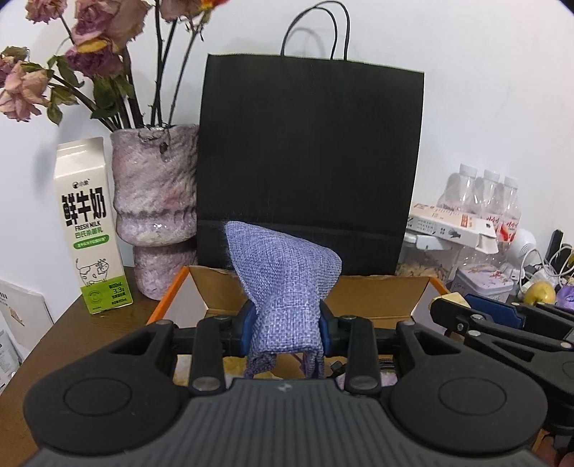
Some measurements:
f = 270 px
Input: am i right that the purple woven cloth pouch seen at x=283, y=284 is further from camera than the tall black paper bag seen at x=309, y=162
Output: No.
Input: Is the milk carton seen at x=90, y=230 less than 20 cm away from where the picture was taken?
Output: No.
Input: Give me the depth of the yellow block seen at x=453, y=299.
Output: Close to 15.4 cm.
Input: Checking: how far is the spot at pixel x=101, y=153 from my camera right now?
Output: 26.8 cm, roughly.
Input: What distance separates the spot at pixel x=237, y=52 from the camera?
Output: Roughly 32.9 cm from the viewpoint.
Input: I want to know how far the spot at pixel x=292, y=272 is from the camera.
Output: Somewhere near 13.9 cm.
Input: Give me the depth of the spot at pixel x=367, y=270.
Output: Roughly 32.9 cm from the viewpoint.
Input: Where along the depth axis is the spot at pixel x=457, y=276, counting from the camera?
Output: I'd estimate 37.3 cm.
